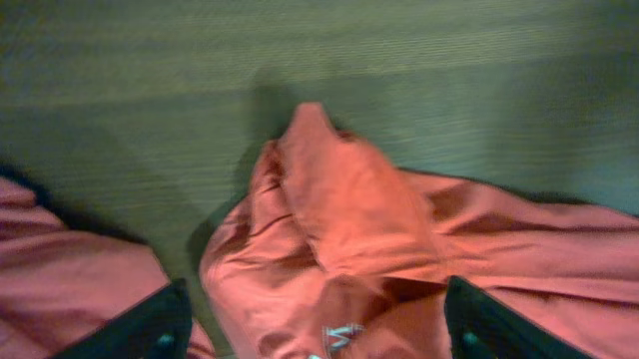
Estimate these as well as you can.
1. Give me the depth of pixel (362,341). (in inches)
11 in
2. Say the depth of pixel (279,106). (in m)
0.30 m
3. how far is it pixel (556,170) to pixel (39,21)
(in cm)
50 cm
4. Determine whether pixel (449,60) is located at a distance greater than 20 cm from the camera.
Yes
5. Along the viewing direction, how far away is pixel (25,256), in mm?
234 mm
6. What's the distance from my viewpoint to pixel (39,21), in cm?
28 cm
